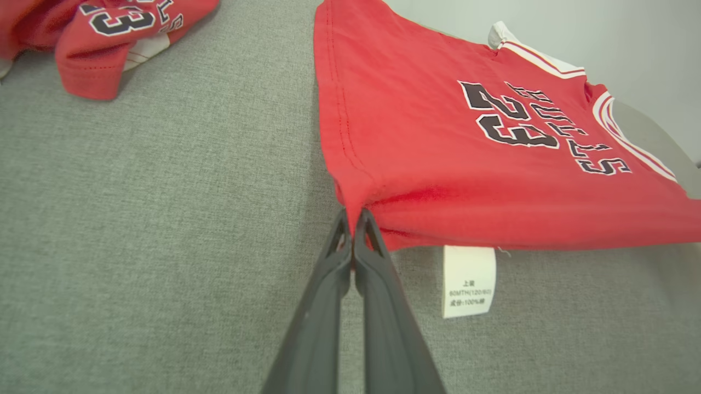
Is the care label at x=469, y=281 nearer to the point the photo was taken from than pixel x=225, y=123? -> Yes
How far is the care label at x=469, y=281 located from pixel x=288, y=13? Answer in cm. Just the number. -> 27
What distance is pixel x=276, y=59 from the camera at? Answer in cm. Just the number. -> 20
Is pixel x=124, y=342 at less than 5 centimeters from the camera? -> No
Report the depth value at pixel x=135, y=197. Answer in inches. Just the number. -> 5
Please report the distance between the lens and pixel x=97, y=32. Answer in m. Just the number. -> 0.14
